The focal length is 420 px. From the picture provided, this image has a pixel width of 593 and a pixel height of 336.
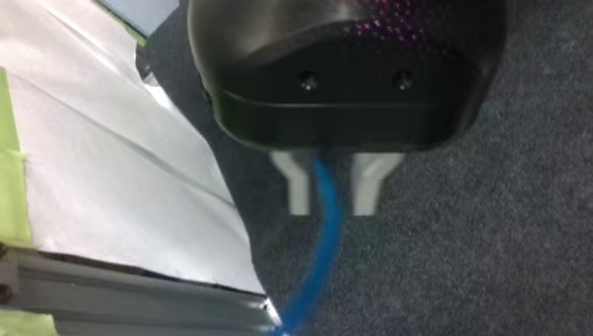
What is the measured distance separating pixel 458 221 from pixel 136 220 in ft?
1.043

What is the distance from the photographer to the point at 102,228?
1.115ft

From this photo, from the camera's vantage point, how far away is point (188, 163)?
60.2 centimetres

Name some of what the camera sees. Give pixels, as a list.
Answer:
- blue cable (325,237)

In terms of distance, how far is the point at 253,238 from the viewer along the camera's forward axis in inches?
22.60

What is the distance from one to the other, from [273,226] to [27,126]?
0.303 metres

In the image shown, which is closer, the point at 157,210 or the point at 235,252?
the point at 157,210

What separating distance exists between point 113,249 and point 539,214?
0.386 m

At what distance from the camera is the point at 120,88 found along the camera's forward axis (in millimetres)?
613

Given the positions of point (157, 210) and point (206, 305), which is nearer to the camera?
point (206, 305)

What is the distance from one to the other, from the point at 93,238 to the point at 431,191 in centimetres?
33.1

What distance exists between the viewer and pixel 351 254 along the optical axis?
18.97 inches

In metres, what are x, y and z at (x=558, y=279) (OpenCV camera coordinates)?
(0.238, 0.091, 0.395)

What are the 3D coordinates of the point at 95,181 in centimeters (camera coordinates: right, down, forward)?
(-18.2, 0.0, 37.9)

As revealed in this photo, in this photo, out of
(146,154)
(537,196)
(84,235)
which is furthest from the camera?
(146,154)

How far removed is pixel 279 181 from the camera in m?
0.609

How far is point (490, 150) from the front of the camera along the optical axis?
1.468ft

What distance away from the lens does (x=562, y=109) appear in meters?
0.425
